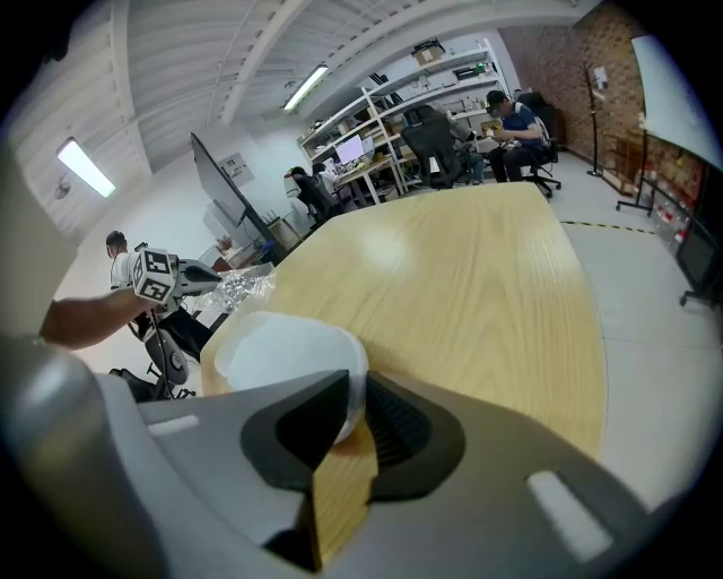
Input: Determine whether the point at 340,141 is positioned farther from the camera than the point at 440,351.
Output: yes
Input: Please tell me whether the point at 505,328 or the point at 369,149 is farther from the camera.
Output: Seen from the camera, of the point at 505,328 and the point at 369,149 the further one is the point at 369,149.
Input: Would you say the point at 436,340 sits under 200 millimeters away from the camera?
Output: yes
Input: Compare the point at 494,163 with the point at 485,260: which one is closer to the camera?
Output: Depth-wise, of the point at 494,163 and the point at 485,260, the nearer is the point at 485,260.
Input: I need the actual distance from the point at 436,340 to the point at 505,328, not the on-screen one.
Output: The direct distance between the point at 436,340 and the point at 505,328 works out to 56 millimeters.
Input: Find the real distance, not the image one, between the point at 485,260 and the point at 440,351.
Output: Straight-line distance, the point at 485,260 to the point at 440,351: 115 millimeters.
